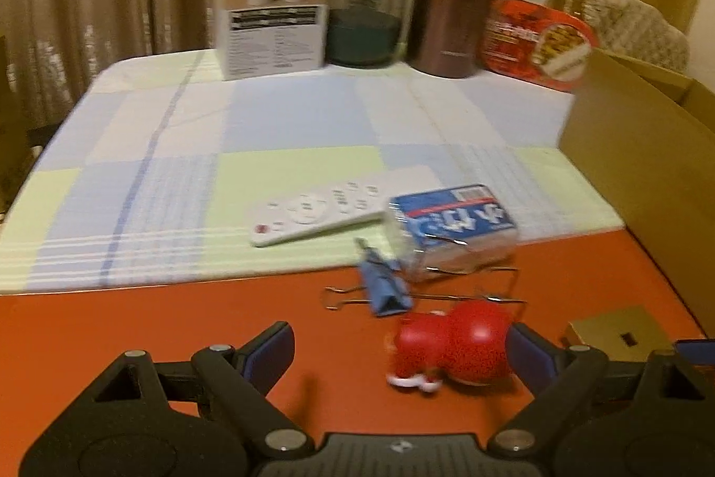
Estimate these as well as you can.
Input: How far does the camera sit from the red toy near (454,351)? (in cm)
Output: 18.2 centimetres
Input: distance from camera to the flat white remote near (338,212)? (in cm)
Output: 26.8 centimetres
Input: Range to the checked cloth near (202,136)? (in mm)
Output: 333 millimetres
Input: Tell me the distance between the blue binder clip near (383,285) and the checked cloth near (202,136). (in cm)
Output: 24.2 centimetres
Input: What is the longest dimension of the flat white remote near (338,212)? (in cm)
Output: 14.3 centimetres
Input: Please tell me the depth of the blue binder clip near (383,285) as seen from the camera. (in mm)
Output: 227 millimetres
